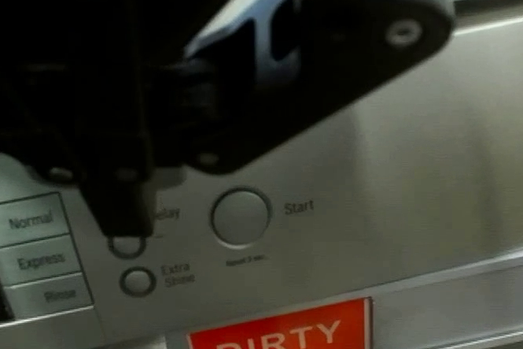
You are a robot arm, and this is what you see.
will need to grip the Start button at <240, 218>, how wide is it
21 millimeters
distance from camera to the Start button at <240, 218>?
206 millimeters
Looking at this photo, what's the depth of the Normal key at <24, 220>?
196 millimeters
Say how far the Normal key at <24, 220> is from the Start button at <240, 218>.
74 millimeters
